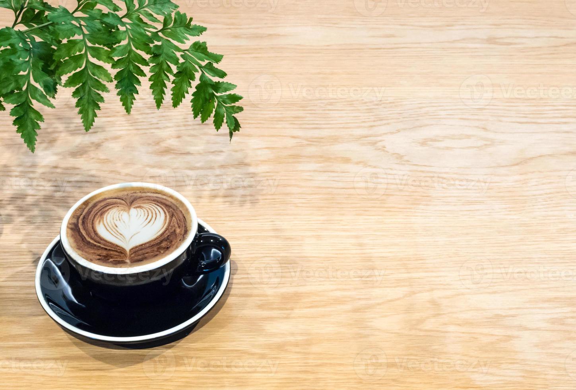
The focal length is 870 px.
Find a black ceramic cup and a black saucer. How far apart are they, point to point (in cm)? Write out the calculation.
Black ceramic cup: at (155, 271), depth ≈ 62.2 cm
Black saucer: at (125, 314), depth ≈ 64.4 cm
Gap in the image plane ≈ 4.2 cm
Depth gap = 64.4 − 62.2 = 2.2 cm
Total distance = √(gap in the image plane² + depth gap²) = √(4.2² + 2.2²) = 4.7 cm
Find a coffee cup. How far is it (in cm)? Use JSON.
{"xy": [127, 234], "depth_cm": 63.8}
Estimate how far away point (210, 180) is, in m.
0.799
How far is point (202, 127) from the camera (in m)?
0.857
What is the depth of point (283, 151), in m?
0.836
